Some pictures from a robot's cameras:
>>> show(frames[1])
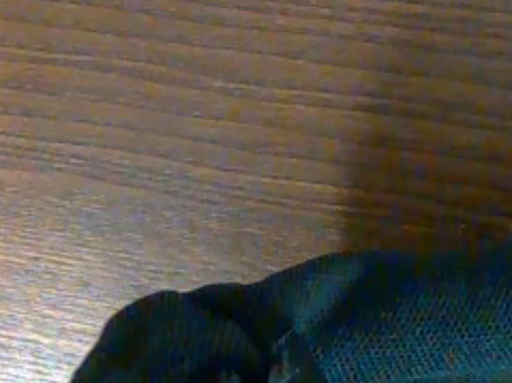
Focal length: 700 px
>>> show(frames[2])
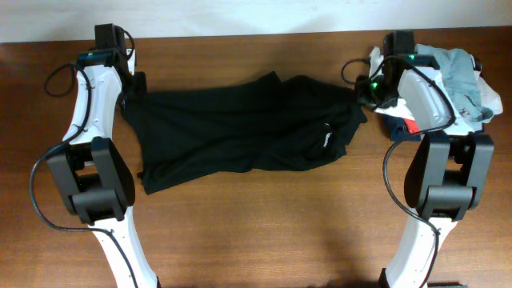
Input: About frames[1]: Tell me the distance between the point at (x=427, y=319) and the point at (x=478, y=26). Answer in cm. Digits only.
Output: 6.9
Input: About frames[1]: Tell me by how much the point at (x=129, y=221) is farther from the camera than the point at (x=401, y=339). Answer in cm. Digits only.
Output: 3.4
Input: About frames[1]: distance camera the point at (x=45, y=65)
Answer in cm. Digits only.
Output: 18.0
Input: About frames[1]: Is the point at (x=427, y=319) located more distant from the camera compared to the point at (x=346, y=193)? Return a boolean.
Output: False
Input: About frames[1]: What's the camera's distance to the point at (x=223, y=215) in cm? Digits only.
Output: 18.1
